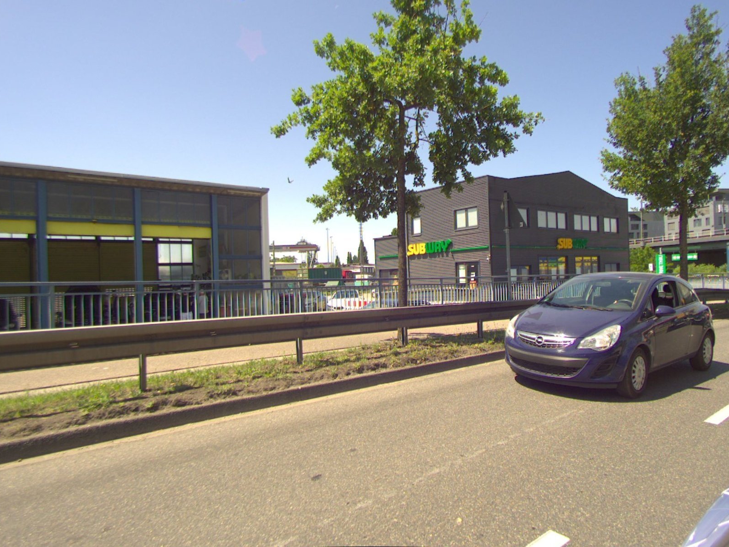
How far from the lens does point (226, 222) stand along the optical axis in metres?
20.9

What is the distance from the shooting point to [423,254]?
2963 cm

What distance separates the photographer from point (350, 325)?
635cm

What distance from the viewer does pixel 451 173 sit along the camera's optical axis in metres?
8.46

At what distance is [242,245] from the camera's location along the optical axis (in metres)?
23.6

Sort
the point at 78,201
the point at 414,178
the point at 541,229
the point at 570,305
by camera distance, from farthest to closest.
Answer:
the point at 541,229 → the point at 78,201 → the point at 414,178 → the point at 570,305

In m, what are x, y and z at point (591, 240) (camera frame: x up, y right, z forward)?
(2.27, 16.22, 31.99)

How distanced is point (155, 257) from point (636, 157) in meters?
26.2

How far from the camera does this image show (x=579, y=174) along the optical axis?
31.1 meters

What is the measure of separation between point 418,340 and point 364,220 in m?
2.39

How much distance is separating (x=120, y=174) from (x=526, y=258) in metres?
21.7

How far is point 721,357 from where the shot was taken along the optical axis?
764 cm

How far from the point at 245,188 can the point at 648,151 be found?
15.6m

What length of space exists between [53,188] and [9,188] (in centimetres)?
124

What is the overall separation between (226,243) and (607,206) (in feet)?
90.4

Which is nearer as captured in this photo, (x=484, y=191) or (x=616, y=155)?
(x=616, y=155)

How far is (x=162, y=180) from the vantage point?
720 inches

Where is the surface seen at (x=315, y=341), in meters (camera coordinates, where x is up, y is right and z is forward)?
(-1.29, -0.96, 8.92)

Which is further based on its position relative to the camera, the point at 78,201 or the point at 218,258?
the point at 218,258

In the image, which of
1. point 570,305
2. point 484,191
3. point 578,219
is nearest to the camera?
point 570,305

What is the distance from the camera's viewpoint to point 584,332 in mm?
5288

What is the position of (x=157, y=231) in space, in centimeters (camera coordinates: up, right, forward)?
(169, -862, 1902)
